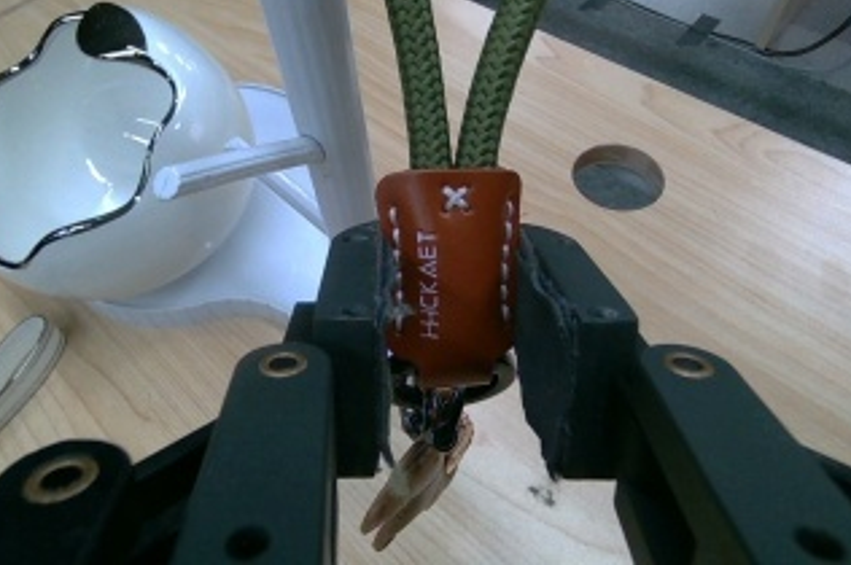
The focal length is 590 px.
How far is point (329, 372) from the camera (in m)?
0.070
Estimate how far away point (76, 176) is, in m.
0.315
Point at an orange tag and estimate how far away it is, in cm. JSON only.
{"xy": [448, 208], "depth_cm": 9.3}
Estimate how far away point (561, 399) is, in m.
0.079
